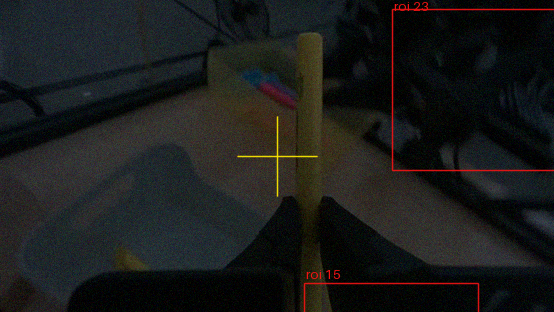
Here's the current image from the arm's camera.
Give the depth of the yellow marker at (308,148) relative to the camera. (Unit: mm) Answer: 97
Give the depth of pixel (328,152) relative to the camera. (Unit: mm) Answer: 392
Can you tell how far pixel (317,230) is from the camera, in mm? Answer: 96
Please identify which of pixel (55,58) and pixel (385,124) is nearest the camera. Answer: pixel (385,124)
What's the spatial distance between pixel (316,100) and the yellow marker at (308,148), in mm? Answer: 17
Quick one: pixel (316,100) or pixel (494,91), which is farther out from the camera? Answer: pixel (494,91)
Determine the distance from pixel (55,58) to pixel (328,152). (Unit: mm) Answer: 1999
